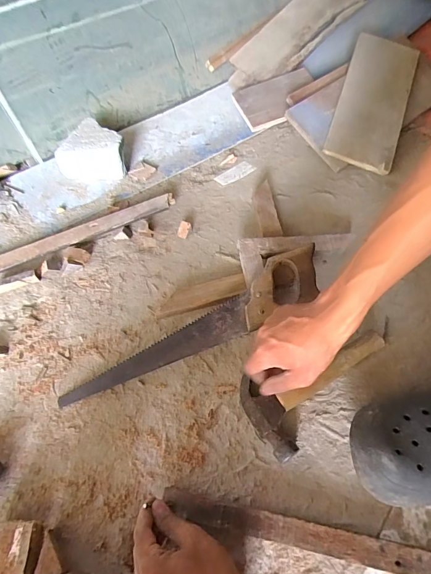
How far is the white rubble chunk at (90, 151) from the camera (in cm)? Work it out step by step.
Edge pixels: (54, 152), (122, 152)
Actual size ≈ 14.6 cm
Apparent size = 122 - 54 = 68 px
Focal length ≈ 340 px
Depth = focal length × actual size / apparent size = 340 × 14.6 / 68 = 73.0 cm
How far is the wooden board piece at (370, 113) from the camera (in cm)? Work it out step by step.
Edge pixels: (396, 42), (356, 167)
Actual size ≈ 29.6 cm
Apparent size = √((396 - 356)² + (167 - 42)²) = 131 px
Depth = focal length × actual size / apparent size = 340 × 29.6 / 131 = 76.8 cm
